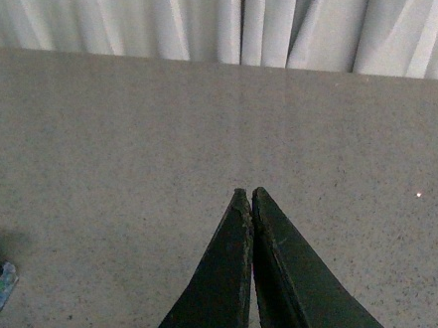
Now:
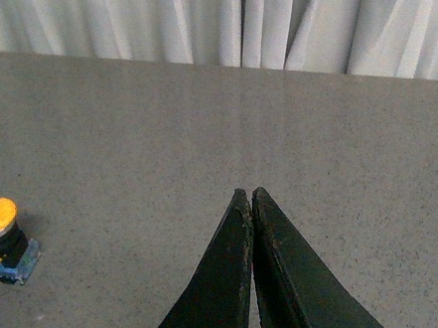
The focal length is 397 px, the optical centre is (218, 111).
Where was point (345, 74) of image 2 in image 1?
[351, 73]
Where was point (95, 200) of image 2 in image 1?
[81, 214]
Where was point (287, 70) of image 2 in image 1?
[289, 68]
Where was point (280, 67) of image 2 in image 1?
[282, 65]
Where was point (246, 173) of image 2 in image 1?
[246, 184]
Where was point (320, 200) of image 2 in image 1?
[327, 216]
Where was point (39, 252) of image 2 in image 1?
[16, 277]
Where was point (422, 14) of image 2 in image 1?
[436, 11]
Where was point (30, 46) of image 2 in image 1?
[17, 40]
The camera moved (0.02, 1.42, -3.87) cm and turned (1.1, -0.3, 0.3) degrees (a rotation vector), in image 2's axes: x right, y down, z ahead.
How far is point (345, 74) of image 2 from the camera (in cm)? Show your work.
Same point in image 1: (351, 73)
Lens distortion: small
With the camera's turn undone = (351, 73) rotated by (-1.1, 0.3, -0.3) degrees = (353, 80)
Shift in x = 353 - 345 = 8 px, too small to triangulate
Depth ≈ 66.0 cm
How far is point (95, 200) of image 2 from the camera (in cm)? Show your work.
Same point in image 1: (81, 214)
Lens distortion: small
With the camera's turn undone = (81, 214) rotated by (-1.1, 0.3, -0.3) degrees = (83, 223)
Shift in y = 223 - 200 = 23 px
Pixels from centre = 223 - 111 = 112 px
Depth = (focal length * move down - pixels from centre * move ahead) / shift = (397 * 1.42 - 112 * (-3.87)) / 23 = (563.74 - (-433.44)) / 23 = 997.18 / 23 = 43.4 cm
